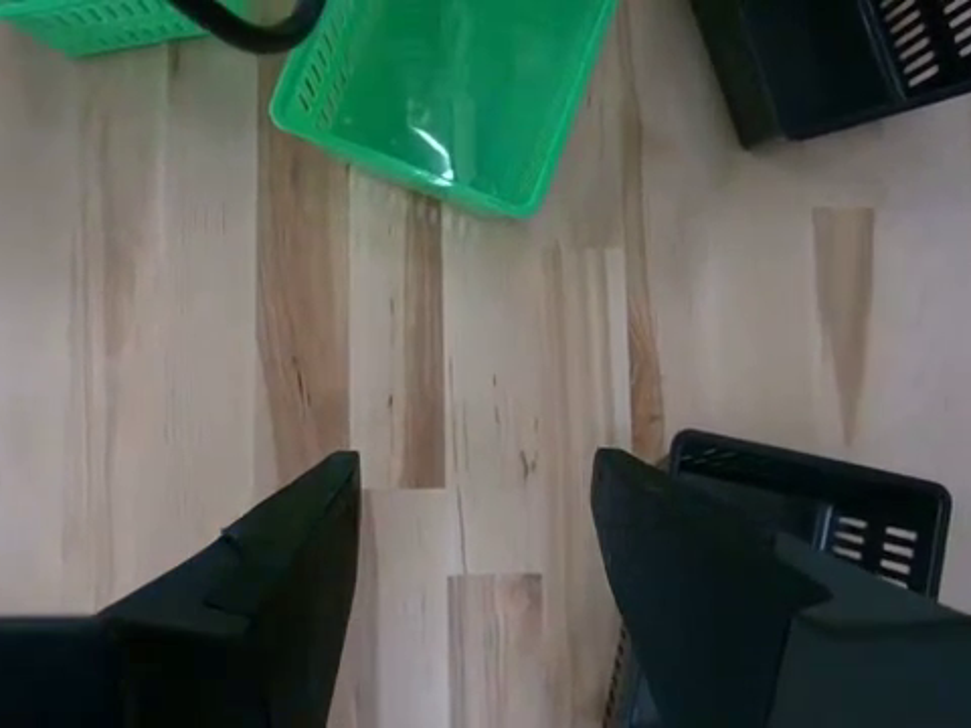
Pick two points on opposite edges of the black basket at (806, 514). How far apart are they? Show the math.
Physical size ≈ 11.4 cm
Edge pixels: (683, 432), (946, 546)
Apparent size = sqrt((946 - 683)^2 + (546 - 432)^2) = 287 px
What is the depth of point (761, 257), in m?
0.317
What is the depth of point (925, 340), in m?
0.316
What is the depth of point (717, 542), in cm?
7.2
